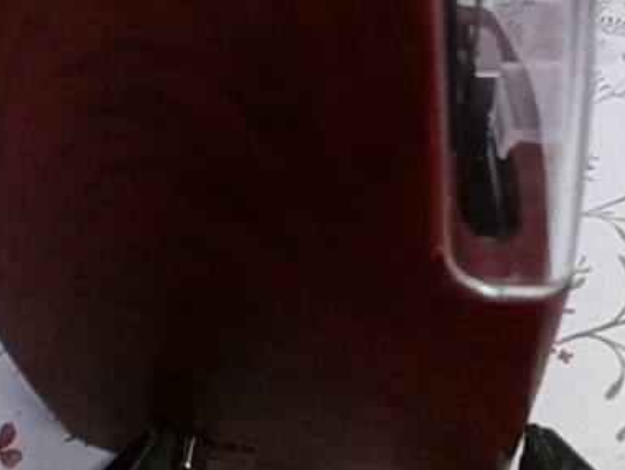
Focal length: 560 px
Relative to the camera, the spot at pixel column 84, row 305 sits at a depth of 7.8 cm.
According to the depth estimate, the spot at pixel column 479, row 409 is 8.2 cm from the camera.
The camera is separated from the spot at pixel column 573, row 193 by 15.7 cm.
